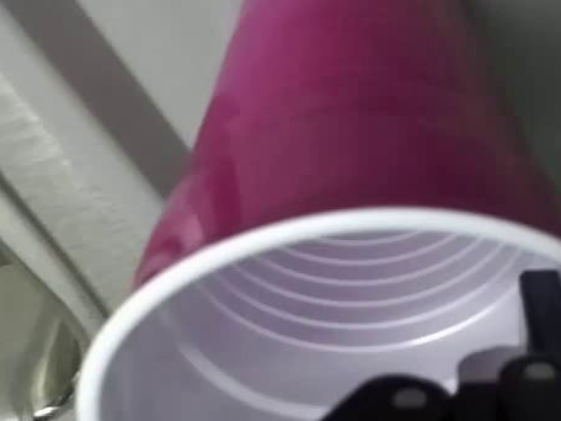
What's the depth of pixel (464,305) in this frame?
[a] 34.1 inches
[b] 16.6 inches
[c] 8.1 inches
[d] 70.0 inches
[c] 8.1 inches
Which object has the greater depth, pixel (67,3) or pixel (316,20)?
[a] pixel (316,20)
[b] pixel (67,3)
[b] pixel (67,3)
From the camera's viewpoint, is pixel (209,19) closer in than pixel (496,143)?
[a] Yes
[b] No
[b] No
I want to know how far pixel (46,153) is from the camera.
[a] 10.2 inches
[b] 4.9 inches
[a] 10.2 inches
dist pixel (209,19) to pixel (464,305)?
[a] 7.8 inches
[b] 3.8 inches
[b] 3.8 inches
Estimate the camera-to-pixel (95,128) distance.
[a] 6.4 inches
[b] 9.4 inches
[b] 9.4 inches
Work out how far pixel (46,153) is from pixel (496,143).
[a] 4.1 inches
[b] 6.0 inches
[b] 6.0 inches
